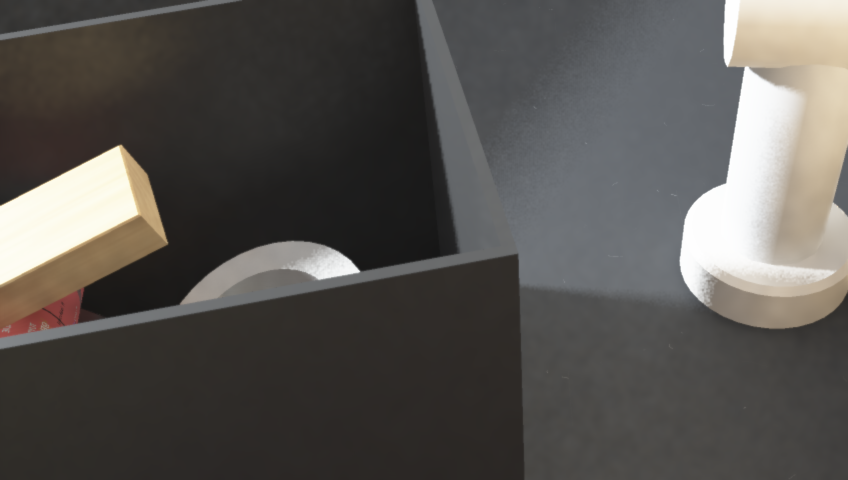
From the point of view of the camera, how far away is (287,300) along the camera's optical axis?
35.9cm

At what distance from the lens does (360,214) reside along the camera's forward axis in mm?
602

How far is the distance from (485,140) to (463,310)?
1.271 ft

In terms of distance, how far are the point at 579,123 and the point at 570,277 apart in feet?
0.50

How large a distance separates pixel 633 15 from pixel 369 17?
1.295 feet

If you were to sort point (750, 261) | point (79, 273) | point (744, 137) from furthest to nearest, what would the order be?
point (750, 261) > point (744, 137) > point (79, 273)

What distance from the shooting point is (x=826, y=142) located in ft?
1.76

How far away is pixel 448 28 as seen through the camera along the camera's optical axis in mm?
858

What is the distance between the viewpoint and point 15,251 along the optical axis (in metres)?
0.45

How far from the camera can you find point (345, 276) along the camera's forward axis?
36.2 cm

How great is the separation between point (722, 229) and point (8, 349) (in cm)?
41.2

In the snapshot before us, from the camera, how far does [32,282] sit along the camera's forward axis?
17.62 inches

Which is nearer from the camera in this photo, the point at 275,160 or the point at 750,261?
the point at 275,160

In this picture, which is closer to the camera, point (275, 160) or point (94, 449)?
point (94, 449)

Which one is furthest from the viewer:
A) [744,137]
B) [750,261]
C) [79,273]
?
[750,261]

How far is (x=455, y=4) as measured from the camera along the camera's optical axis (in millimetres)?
882

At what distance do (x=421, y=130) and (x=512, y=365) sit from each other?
19.8cm

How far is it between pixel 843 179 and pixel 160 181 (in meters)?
0.44

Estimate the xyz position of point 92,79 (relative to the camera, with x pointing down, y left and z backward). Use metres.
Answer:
(-0.078, 0.161, -0.511)

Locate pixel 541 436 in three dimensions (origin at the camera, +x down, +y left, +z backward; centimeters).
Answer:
(10.6, -6.4, -57.0)

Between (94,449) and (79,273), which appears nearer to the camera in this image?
(94,449)

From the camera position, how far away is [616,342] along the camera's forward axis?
0.61 metres

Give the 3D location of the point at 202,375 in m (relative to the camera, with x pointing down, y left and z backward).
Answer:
(0.049, 0.080, -0.378)
